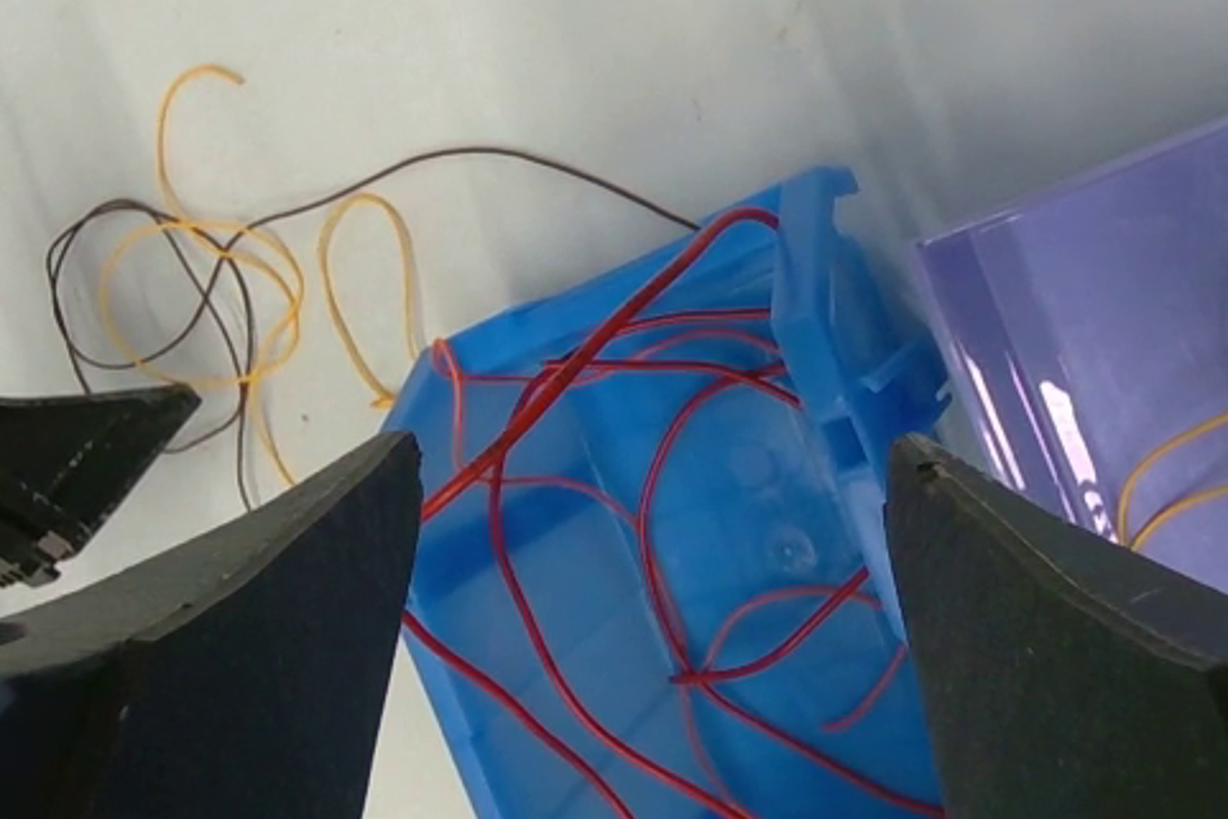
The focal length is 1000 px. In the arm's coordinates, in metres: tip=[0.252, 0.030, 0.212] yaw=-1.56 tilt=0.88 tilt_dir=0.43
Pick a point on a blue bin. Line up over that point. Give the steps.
Blue bin: pixel (767, 506)
Spot straight below the gripper: (819, 375)
Offset right in the picture ≈ -0.053 m
Offset up in the picture ≈ -0.064 m
Picture right, in the arm's axes = (cos(yaw), sin(yaw)) = (cos(-1.56), sin(-1.56)) = (0.011, -1.000)
Picture up, in the arm's axes = (-sin(yaw), cos(yaw)) = (1.000, 0.011)
Move = offset right × picture right + offset up × picture up = -0.053 × (0.011, -1.000) + (-0.064) × (1.000, 0.011) = (-0.065, 0.052) m
New position = tip + move = (0.252, 0.030) + (-0.065, 0.052) = (0.187, 0.082) m
Distance to move = √((-0.065)² + 0.052²) = 0.083 m
Already lined up (within 0.02 m)? 0.083 ≥ 0.02, so no
